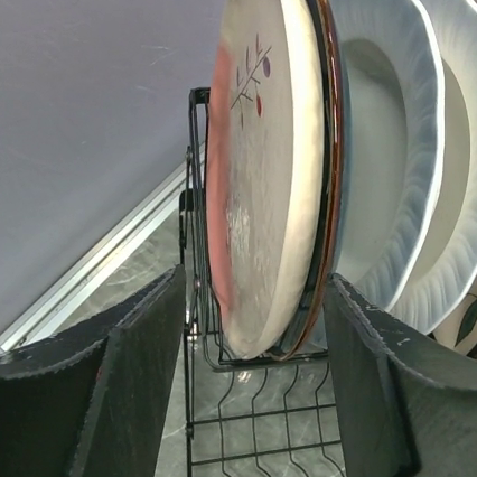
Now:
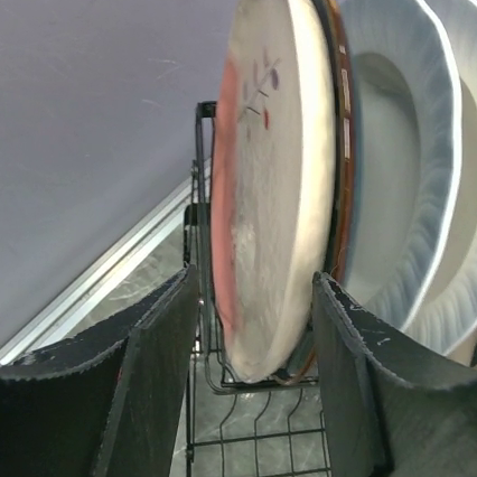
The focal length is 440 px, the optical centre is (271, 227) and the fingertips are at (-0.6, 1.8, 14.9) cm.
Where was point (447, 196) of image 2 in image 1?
[431, 178]
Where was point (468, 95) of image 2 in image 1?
[453, 80]
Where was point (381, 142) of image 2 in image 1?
[370, 127]
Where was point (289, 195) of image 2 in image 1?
[281, 179]
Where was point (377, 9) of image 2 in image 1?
out of view
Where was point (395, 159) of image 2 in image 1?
[385, 143]
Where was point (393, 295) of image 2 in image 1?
[382, 273]
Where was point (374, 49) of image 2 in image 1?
[363, 36]
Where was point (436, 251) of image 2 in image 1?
[421, 231]
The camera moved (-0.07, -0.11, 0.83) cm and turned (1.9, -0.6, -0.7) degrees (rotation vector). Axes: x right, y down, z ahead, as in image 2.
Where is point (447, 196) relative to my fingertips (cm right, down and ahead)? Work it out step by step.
In image 1: (431, 178)
Lens distortion: small
With the camera's turn undone = (431, 178) rotated by (-1.9, 0.6, 0.7) degrees = (436, 195)
Parallax in x = 436 − 447 = -11 px
Pixels from centre = 436 − 271 = 165 px
Depth = (focal length × move right − pixels from centre × move ahead) / parallax = (440 × (-0.07) − 165 × 0.83) / (-11) = (-30.8 − 136.95) / (-11) = -167.75 / (-11) = 15.2 cm
Right of the camera = (x − centre x) × depth / focal length = (447 − 271) × 15.2 / 440 = 6.1 cm
Down from the camera = (y − centre y) × depth / focal length = (196 − 227) × 15.2 / 440 = -1.1 cm
Offset = (right, down, depth) − fingertips = (6.1, -1.1, 15.2) − (-0.6, 1.8, 14.9) = (6.7, -2.9, 0.3) cm
Is that point where the fingertips would close? no
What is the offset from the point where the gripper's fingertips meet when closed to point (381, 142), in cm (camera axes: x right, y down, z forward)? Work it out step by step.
In image 1: (370, 127)
Lens distortion: small
With the camera's turn undone = (370, 127) rotated by (-1.9, 0.6, 0.7) degrees = (375, 143)
Parallax in x = 375 − 381 = -6 px, too small to triangulate
Depth by eye ≈ 25.7 cm
Right of the camera = (x − centre x) × depth / focal length = (381 − 271) × 25.7 / 440 = 6.4 cm
Down from the camera = (y − centre y) × depth / focal length = (142 − 227) × 25.7 / 440 = -5.0 cm
Offset = (right, down, depth) − fingertips = (6.4, -5.0, 25.7) − (-0.6, 1.8, 14.9) = (7.0, -6.8, 10.8) cm
Is that point where the fingertips would close? no
